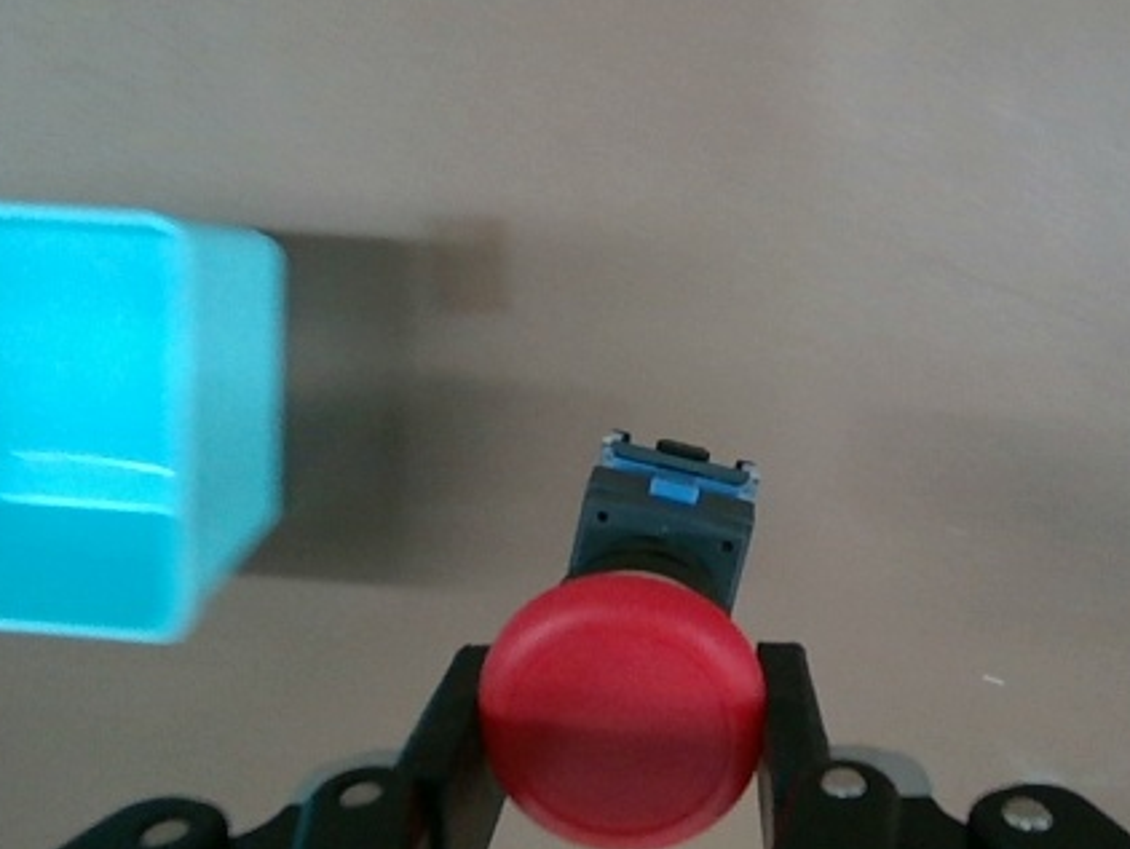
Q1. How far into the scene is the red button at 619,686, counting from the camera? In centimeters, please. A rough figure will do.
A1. The depth is 14 cm.

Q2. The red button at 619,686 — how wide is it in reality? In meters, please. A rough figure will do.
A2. I'd put it at 0.04 m.

